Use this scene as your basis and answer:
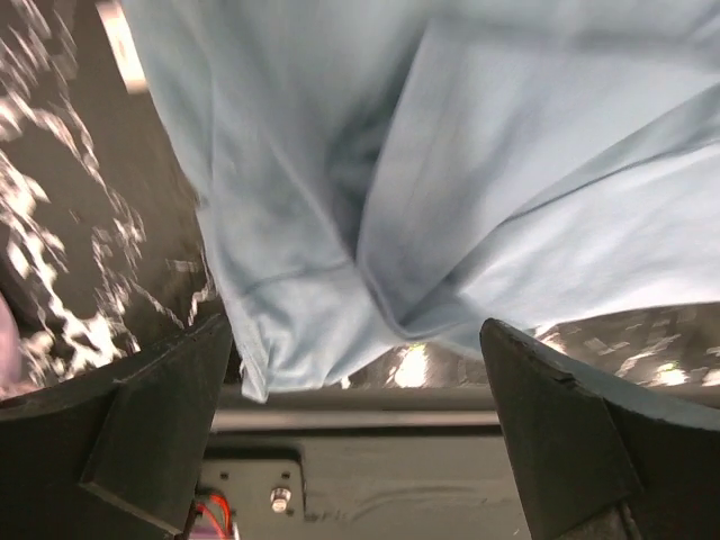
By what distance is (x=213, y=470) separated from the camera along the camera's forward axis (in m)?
0.287

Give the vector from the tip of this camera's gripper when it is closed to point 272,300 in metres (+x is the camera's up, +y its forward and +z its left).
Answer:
(0.006, 0.063, 0.041)

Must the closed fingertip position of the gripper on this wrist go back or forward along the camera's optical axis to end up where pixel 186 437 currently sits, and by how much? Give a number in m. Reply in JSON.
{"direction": "back", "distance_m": 0.037}

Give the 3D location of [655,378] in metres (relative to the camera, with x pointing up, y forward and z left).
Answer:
(-0.063, 0.263, -0.178)

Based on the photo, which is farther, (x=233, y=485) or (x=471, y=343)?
(x=233, y=485)

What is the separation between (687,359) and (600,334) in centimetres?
6.2

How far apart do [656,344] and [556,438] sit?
0.203 metres

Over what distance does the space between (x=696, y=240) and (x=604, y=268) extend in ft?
0.144

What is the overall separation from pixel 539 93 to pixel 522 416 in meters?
0.121

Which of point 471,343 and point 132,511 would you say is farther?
point 471,343

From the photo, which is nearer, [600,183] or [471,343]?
[600,183]

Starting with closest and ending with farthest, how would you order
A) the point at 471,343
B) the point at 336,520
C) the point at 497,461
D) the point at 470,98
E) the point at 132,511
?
the point at 132,511 → the point at 470,98 → the point at 471,343 → the point at 497,461 → the point at 336,520

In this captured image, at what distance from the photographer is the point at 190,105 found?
0.184 meters

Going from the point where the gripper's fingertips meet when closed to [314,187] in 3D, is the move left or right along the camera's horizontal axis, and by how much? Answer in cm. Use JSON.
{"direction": "left", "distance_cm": 1.9}

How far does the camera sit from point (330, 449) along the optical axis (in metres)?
0.286

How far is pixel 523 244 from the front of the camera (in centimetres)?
21.4

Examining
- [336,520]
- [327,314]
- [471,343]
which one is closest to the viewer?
[327,314]

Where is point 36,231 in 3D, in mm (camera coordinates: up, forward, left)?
(21, 210, 157)

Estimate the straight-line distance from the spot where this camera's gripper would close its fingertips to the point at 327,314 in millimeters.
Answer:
66

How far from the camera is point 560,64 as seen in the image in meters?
0.167

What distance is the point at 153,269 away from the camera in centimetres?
22.1

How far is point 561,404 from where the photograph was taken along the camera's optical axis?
9.2 cm

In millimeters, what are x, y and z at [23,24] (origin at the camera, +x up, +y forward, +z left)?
(97, 168, 131)

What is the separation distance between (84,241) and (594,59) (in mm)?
240

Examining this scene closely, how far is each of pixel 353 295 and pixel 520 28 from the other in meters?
0.130

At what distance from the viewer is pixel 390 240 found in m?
0.185

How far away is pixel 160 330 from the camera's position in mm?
240
